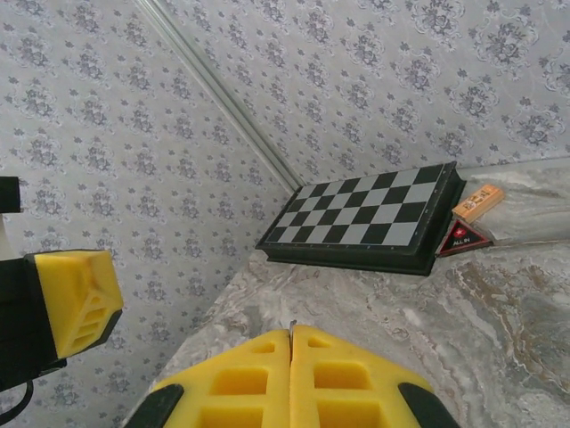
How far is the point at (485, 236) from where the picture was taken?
The z-distance from the camera to the point at (485, 236) is 17.1 inches.
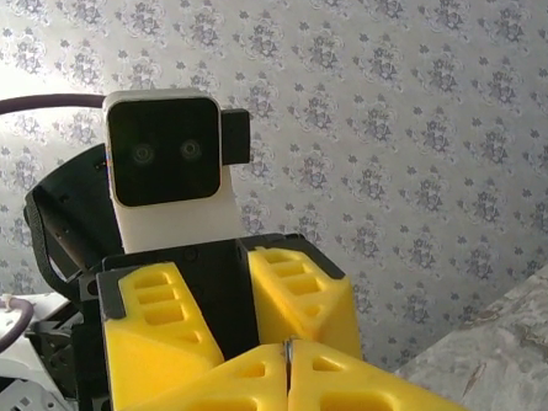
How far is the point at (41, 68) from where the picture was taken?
The z-distance from the camera to the point at (41, 68) is 27.7 inches.
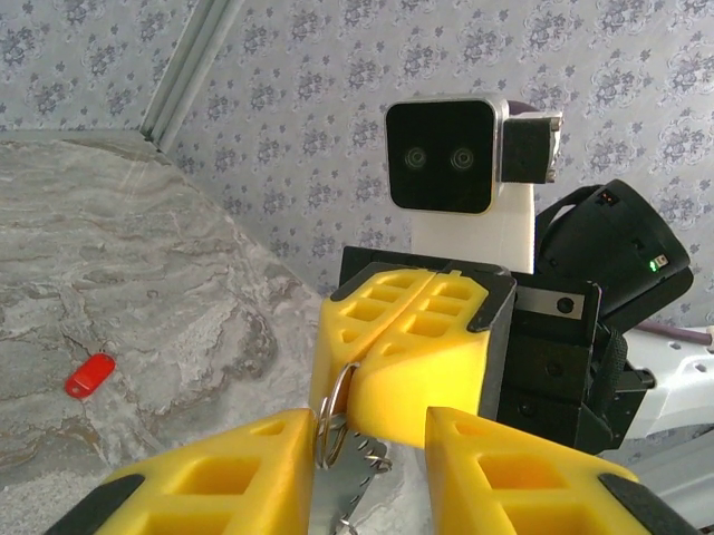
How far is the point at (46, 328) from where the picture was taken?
The z-distance from the camera to the point at (46, 328) is 15.2 inches.
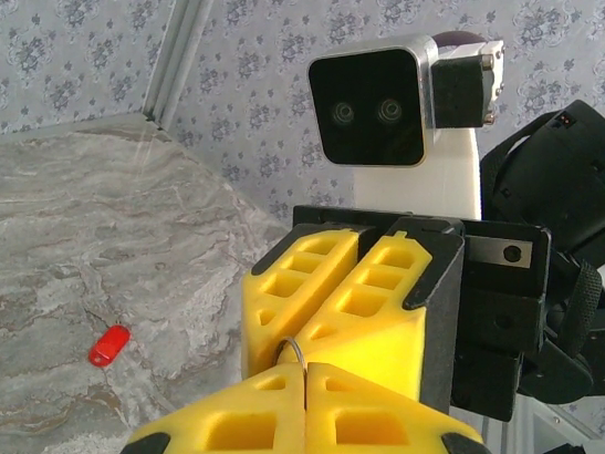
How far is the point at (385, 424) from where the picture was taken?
The z-distance from the camera to the point at (385, 424) is 2.8 inches.
